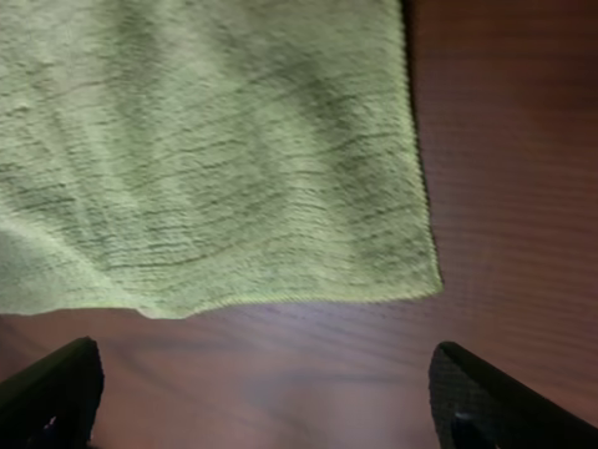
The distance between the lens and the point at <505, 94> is 13 cm.
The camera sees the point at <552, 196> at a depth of 15 cm.
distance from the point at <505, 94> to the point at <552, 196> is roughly 4 cm
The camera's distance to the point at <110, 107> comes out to 16 cm.
